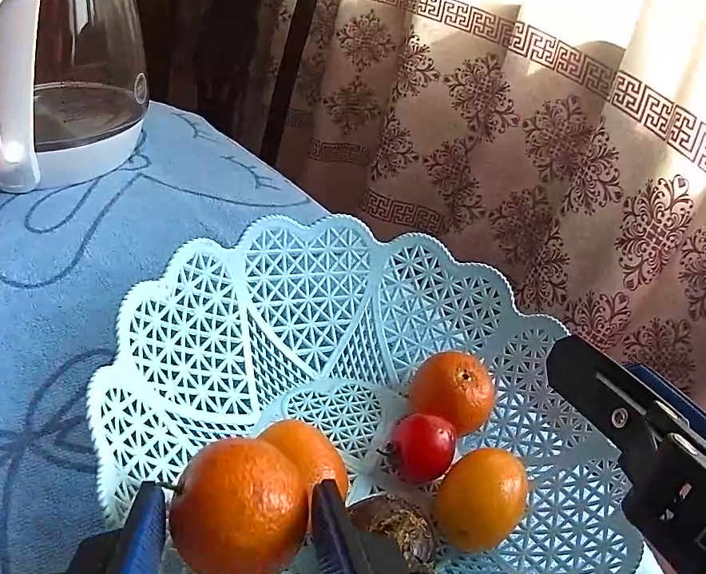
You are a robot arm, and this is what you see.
Q: Checking: how far is the point at (457, 87) from my camera right now? Report lengths in mm.
A: 801 millimeters
Q: What's the depth to the point at (22, 201)? Report lengths in mm.
A: 273 millimeters
Q: What's the depth of the point at (158, 215) in this frame? Report lengths in mm.
A: 292 millimeters
Q: Check: the point at (403, 488) nearer than 90 millimeters to camera? Reply YES or NO.
A: NO
Q: Let me know the depth of the point at (366, 208). Report lengths in mm.
A: 949 millimeters
Q: Compute the norm of the vector from the point at (22, 201) to the point at (403, 488). Report lengths in mm.
A: 292 millimeters
